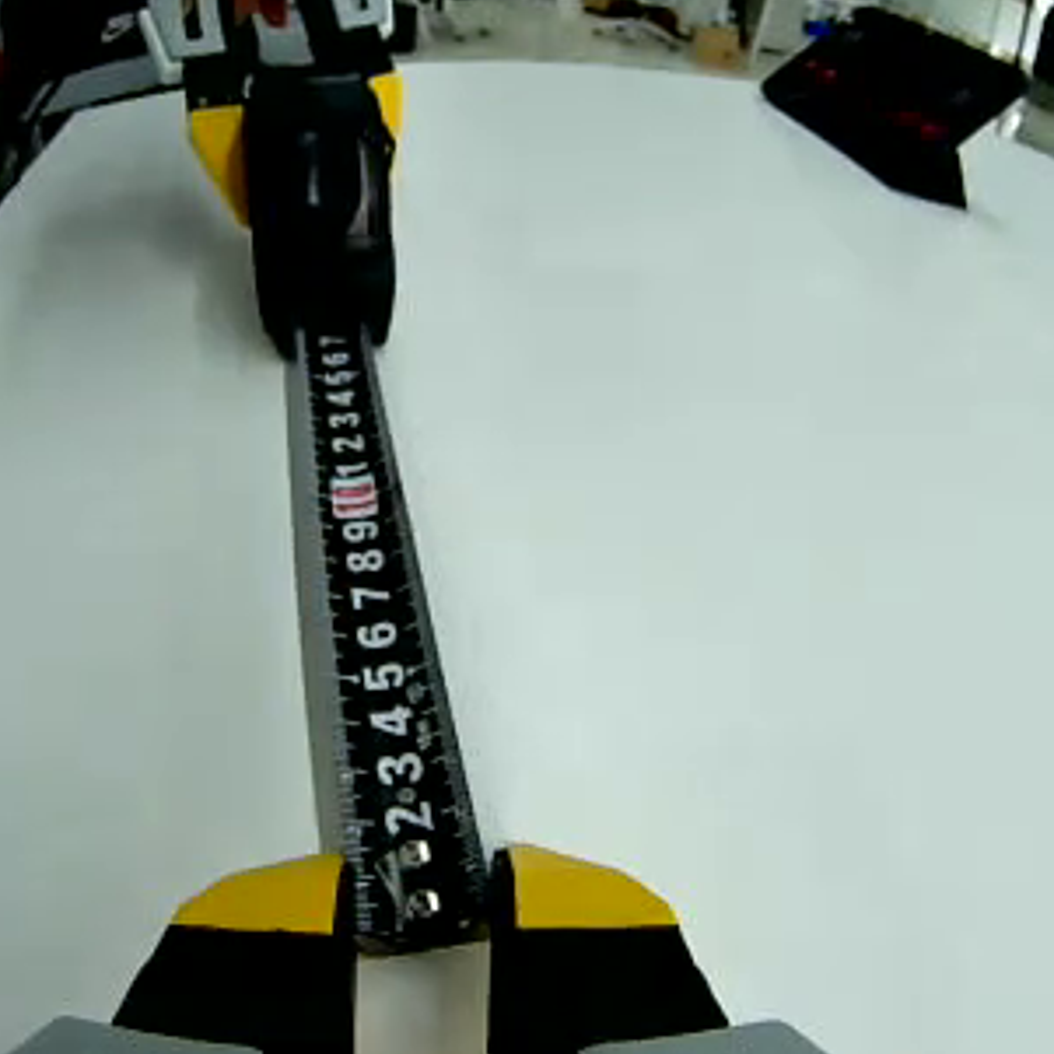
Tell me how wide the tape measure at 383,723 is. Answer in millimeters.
That'd be about 27 millimeters.
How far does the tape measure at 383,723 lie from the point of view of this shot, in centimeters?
Maybe 13.4 centimeters.
